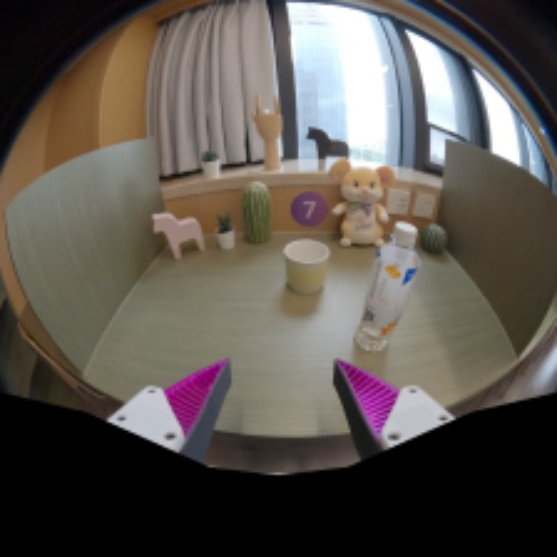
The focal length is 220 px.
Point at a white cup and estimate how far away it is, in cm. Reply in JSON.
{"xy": [299, 277], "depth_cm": 43.5}
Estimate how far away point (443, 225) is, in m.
0.589
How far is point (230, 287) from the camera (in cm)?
49.5
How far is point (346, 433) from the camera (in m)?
0.224
